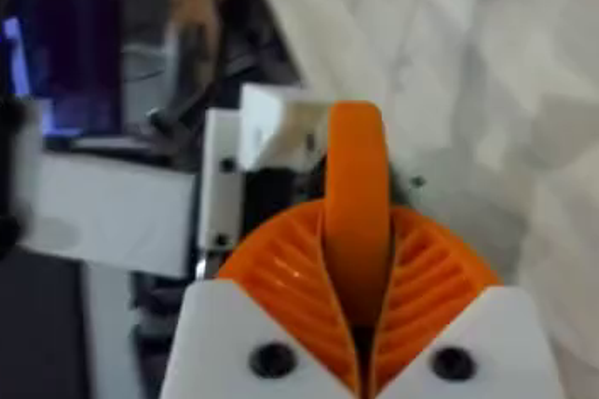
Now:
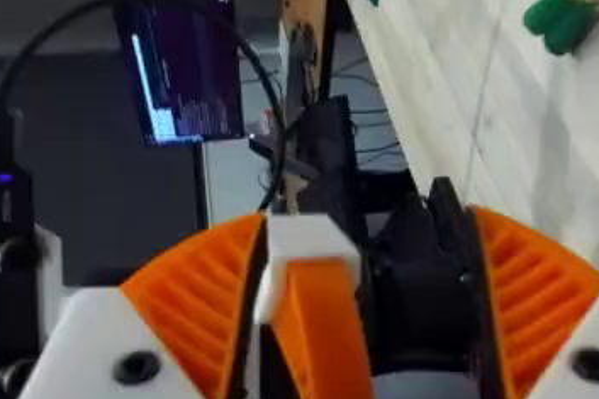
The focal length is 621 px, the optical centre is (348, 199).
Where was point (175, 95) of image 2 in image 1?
[55, 85]
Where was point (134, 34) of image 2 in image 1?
[8, 22]
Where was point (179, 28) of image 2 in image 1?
[59, 19]
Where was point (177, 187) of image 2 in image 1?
hidden
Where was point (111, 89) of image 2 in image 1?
out of view
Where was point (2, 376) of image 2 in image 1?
out of view
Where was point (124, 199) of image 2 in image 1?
out of view
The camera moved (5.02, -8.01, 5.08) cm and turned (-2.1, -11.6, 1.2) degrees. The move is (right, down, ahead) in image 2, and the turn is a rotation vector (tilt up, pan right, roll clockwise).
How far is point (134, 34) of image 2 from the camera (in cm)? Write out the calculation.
Match in image 1: (8, 22)
Lens distortion: small
Without the rotation = (8, 22) rotated by (2.1, 11.6, -1.2) degrees = (151, 18)
Disparity in x = 151 - 134 = 17 px
Pixels from centre = 151 - 348 = -197 px
Depth = (focal length · move right - pixels from centre · move ahead) / disparity = (621 · 5.02 - (-197) · 5.08) / 17 = (3117.42 - (-1000.76)) / 17 = 4118.18 / 17 = 242.2 cm
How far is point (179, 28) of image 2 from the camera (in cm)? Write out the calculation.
Match in image 1: (59, 19)
Lens distortion: small
Without the rotation = (59, 19) rotated by (2.1, 11.6, -1.2) degrees = (195, 12)
Disparity in x = 195 - 179 = 16 px
Pixels from centre = 195 - 348 = -153 px
Depth = (focal length · move right - pixels from centre · move ahead) / disparity = (621 · 5.02 - (-153) · 5.08) / 16 = (3117.42 - (-777.24)) / 16 = 3894.66 / 16 = 243.4 cm
